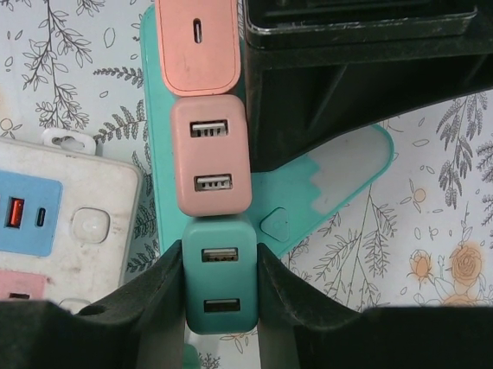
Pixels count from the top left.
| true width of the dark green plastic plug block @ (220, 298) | 2.5 cm |
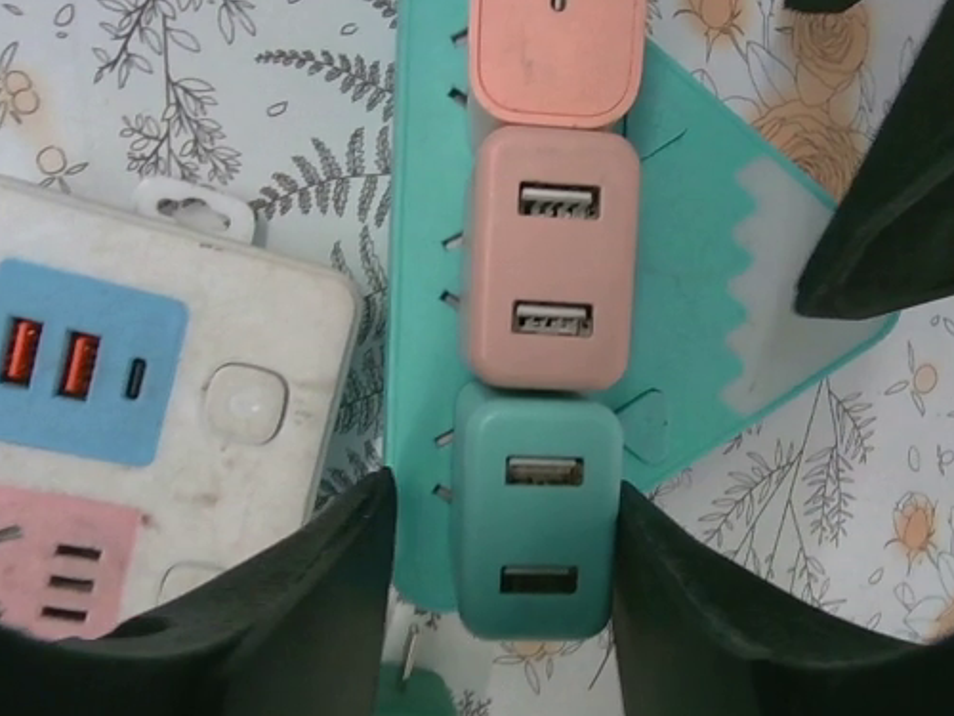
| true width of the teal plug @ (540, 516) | 2.7 cm |
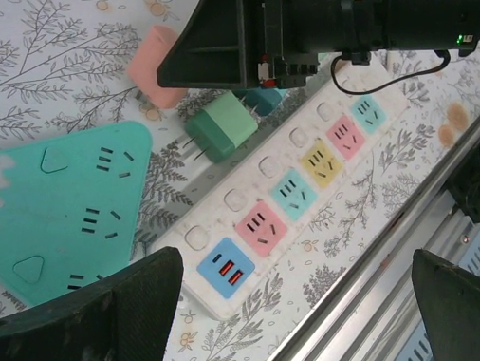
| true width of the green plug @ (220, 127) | 5.0 cm |
